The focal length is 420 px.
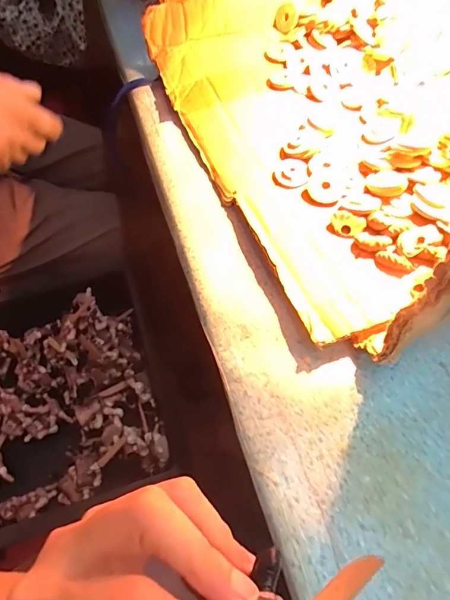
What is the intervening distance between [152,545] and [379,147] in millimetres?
323

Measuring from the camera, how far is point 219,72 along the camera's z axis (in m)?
0.42

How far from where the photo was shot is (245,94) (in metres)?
0.40

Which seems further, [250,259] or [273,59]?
[273,59]

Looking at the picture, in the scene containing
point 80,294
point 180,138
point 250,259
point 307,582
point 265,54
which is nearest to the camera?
point 307,582

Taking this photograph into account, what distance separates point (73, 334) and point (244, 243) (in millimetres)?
332

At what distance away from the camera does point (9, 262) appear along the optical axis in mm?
580

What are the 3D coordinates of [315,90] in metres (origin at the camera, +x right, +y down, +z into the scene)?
(0.083, -0.192, 0.388)

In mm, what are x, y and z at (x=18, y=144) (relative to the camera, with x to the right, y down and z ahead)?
(-223, -168, 455)

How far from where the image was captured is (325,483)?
22.2 centimetres

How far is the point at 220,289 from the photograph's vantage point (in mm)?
291

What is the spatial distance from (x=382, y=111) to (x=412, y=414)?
245 millimetres

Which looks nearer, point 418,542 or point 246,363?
point 418,542

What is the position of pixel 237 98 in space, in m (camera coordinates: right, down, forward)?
(0.012, -0.190, 0.400)

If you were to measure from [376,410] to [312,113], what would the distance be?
0.868ft

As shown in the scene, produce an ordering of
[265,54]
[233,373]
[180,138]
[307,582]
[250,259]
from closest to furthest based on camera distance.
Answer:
1. [307,582]
2. [233,373]
3. [250,259]
4. [180,138]
5. [265,54]

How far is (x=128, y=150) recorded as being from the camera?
70.9 cm

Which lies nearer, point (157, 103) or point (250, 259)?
point (250, 259)

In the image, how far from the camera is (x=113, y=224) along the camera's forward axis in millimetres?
612

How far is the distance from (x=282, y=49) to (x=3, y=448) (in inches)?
21.76

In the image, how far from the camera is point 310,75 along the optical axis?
0.40 m

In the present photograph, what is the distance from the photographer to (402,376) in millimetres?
250

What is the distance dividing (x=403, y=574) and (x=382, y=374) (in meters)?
0.10
